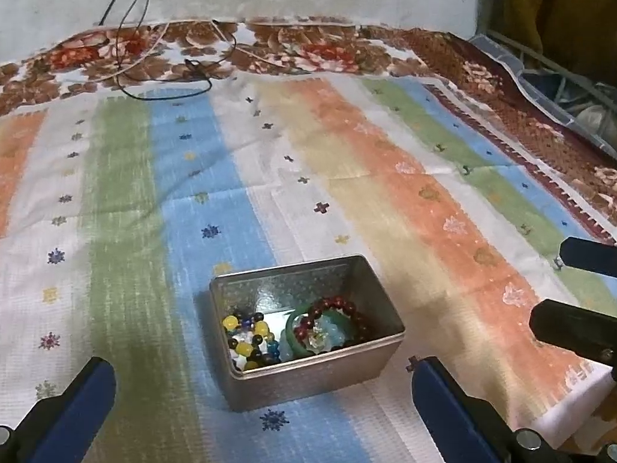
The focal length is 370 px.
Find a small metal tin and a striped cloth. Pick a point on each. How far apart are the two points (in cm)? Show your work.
Small metal tin: at (319, 374), depth: about 26.7 cm
Striped cloth: at (136, 247), depth: about 39.7 cm
Offset across the image: about 21.0 cm
Depth offset = 39.7 - 26.7 = 13.0 cm
Total distance = sqrt(offset across the image^2 + depth offset^2) = sqrt(21.0^2 + 13.0^2) = 24.7 cm
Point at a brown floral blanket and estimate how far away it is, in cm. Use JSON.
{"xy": [316, 50], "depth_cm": 87.2}
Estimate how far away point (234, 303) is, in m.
0.326
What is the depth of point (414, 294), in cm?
37.3
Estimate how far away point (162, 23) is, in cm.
84.3
